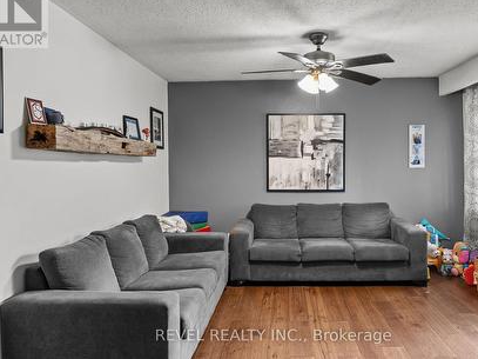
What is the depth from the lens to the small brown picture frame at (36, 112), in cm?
254.5
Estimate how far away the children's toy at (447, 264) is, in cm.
467.6
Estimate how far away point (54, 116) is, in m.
2.658
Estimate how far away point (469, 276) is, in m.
4.312
